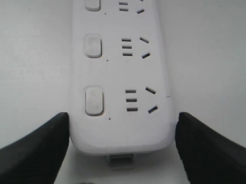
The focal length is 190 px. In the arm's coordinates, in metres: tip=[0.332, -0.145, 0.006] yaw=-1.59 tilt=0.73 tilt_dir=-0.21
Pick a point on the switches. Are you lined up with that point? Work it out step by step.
Switches: at (94, 101)
Spot straight below the gripper: (125, 133)
Offset right in the picture ≈ -0.020 m
Offset up in the picture ≈ 0.020 m
Picture right, in the arm's axes = (cos(yaw), sin(yaw)) = (cos(-1.59), sin(-1.59)) = (-0.019, -1.000)
Picture up, in the arm's axes = (-sin(yaw), cos(yaw)) = (1.000, -0.019)
Move = offset right × picture right + offset up × picture up = -0.020 × (-0.019, -1.000) + 0.020 × (1.000, -0.019) = (0.020, 0.020) m
Goal = tip + move = (0.332, -0.145) + (0.020, 0.020) = (0.352, -0.125) m
Distance to move = √(0.020² + 0.020²) = 0.028 m
Lined up (within 0.02 m)? 0.028 ≥ 0.02, so no
